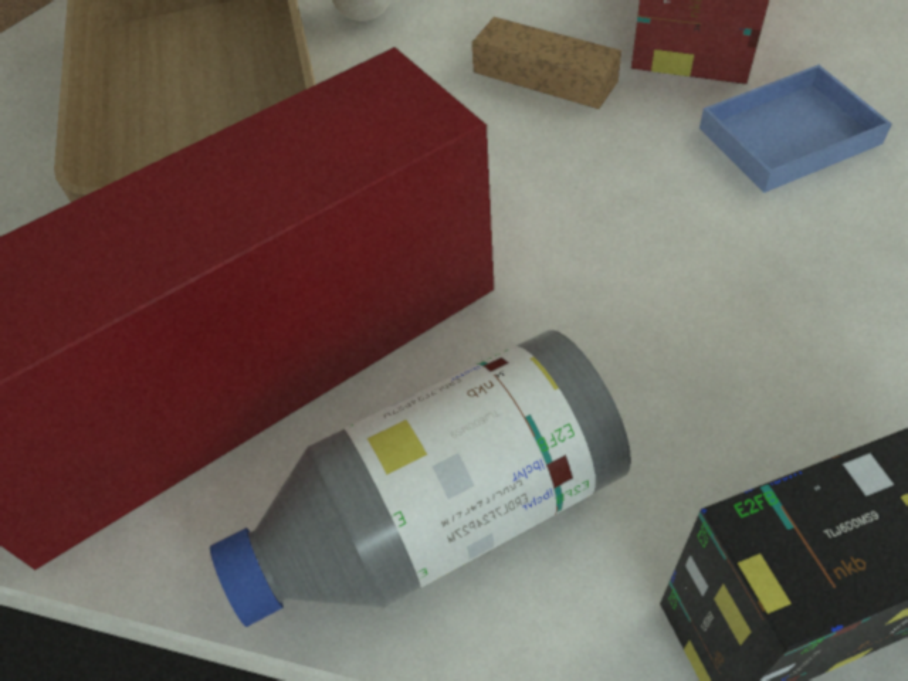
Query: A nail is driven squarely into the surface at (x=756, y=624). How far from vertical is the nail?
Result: ~90°
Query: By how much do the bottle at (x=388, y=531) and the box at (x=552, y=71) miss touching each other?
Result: ~18 cm
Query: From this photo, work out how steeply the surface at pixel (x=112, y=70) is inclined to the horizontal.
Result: ~0°
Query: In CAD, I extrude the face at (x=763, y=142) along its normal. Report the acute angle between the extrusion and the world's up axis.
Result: ~0°
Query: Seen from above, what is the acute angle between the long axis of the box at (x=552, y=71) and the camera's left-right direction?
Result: ~30°
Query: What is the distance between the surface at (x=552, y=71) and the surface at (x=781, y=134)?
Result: ~12 cm
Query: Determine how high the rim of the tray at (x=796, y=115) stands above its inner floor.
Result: ~1 cm
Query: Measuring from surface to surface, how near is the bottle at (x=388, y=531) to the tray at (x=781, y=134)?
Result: ~16 cm
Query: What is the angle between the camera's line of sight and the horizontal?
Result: ~54°
